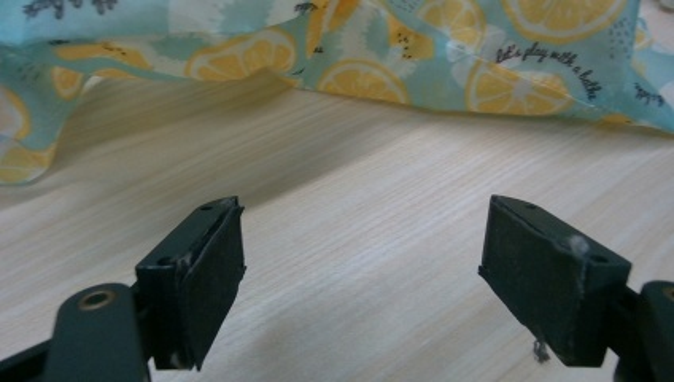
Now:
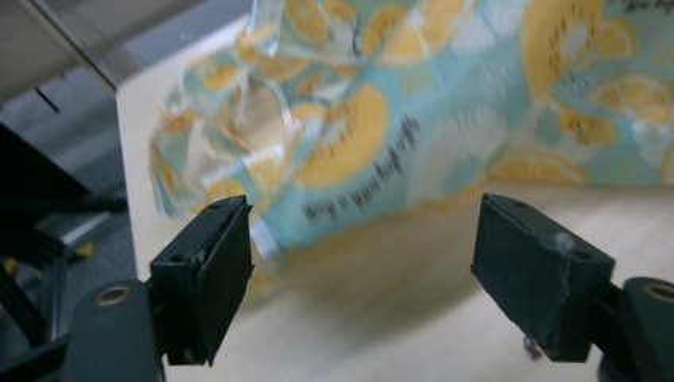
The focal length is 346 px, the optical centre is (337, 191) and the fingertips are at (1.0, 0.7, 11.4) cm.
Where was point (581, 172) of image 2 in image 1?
[403, 88]
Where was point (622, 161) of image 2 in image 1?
[436, 78]
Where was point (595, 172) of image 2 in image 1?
[414, 88]
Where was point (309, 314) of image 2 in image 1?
[99, 203]
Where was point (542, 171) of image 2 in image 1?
[371, 83]
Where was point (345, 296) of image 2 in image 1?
[144, 189]
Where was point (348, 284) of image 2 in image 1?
[148, 178]
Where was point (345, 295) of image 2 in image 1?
[144, 187]
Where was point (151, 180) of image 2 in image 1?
out of view
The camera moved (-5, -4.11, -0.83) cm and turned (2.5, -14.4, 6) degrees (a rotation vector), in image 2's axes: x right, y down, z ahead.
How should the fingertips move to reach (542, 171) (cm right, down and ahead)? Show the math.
Same point in image 1: (371, 83)
Lens distortion: small
With the camera's turn undone = (371, 83) rotated by (-2.5, 14.4, -6) degrees = (450, 86)
Shift in x = 450 - 542 = -92 px
Pixels from centre = 450 - 337 = 113 px
Depth = (focal length * move right - pixels from centre * move ahead) / shift = (346 * (-5) - 113 * (-0.83)) / (-92) = (-1730 - (-93.79)) / (-92) = -1636.21 / (-92) = 17.8 cm
Right of the camera ≈ 10.7 cm
Down from the camera ≈ -1.0 cm
Offset = (right, down, depth) - fingertips = (10.7, -1.0, 17.8) - (1.0, 0.7, 11.4) = (9.7, -1.7, 6.4) cm
Is that point where the fingertips would close? no
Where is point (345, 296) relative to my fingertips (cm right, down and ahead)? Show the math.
Same point in image 1: (144, 189)
Lens distortion: small
With the camera's turn undone = (144, 189) rotated by (-2.5, 14.4, -6) degrees = (247, 218)
Shift in x = 247 - 345 = -98 px
Pixels from centre = 247 - 337 = -90 px
Depth = (focal length * move right - pixels from centre * move ahead) / shift = (346 * (-5) - (-90) * (-0.83)) / (-98) = (-1730 - 74.7) / (-98) = -1804.7 / (-98) = 18.4 cm
Right of the camera = (x - centre x) * depth / focal length = (345 - 337) * 18.4 / 346 = 0.4 cm
Down from the camera = (y - centre y) * depth / focal length = (296 - 191) * 18.4 / 346 = 5.6 cm
Offset = (right, down, depth) - fingertips = (0.4, 5.6, 18.4) - (1.0, 0.7, 11.4) = (-0.6, 4.9, 7.0) cm
Is that point where the fingertips would close? no
